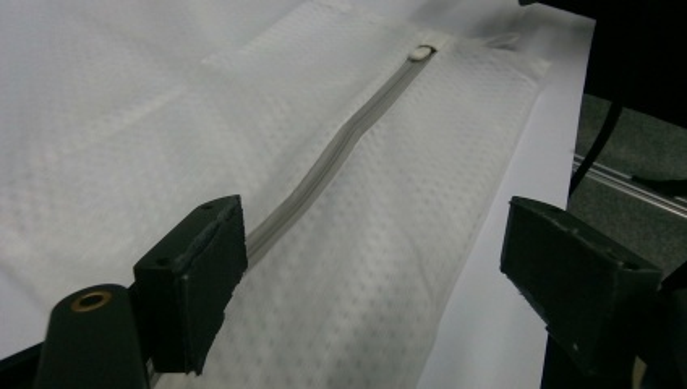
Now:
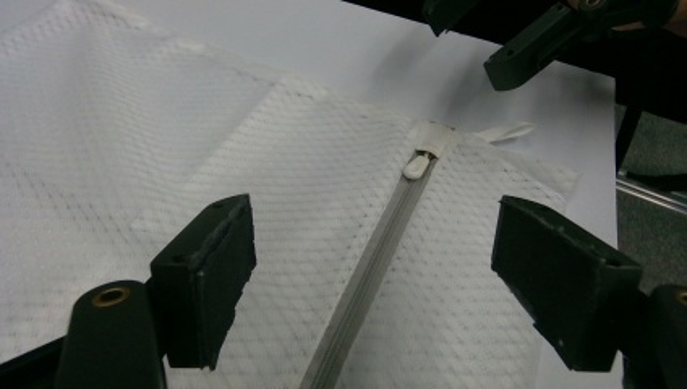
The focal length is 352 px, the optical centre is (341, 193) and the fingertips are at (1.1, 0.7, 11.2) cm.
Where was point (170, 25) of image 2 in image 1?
out of view
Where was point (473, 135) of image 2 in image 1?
[469, 39]
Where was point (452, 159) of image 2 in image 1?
[449, 52]
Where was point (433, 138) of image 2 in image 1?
[435, 38]
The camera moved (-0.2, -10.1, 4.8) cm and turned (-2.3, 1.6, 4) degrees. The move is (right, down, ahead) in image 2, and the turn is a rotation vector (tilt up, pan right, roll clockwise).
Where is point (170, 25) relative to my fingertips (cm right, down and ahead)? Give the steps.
Match in image 1: out of view, so can't triangulate
Depth by eye ~ 28.1 cm
Right of the camera ~ -13.8 cm
Down from the camera ~ -13.6 cm
Offset = (right, down, depth) - fingertips = (-13.8, -13.6, 28.1) - (1.1, 0.7, 11.2) = (-14.9, -14.3, 16.9) cm
Between the fingers? no
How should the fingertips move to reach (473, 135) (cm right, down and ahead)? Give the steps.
Match in image 1: (469, 39)
Lens distortion: small
Corrected for the turn = (469, 39) rotated by (2.3, -1.6, -4) degrees = (449, 15)
Shift in y = 15 - 135 = -120 px
Pixels from centre = 15 - 193 = -178 px
Depth = (focal length * move down - pixels from centre * move ahead) / shift = (352 * (-10.1) - (-178) * 4.8) / (-120) = (-3555.2 - (-854.4)) / (-120) = -2700.8 / (-120) = 22.5 cm
Right of the camera = (x - centre x) * depth / focal length = (473 - 341) * 22.5 / 352 = 8.4 cm
Down from the camera = (y - centre y) * depth / focal length = (135 - 193) * 22.5 / 352 = -3.7 cm
Offset = (right, down, depth) - fingertips = (8.4, -3.7, 22.5) - (1.1, 0.7, 11.2) = (7.3, -4.4, 11.3) cm
Between the fingers? no
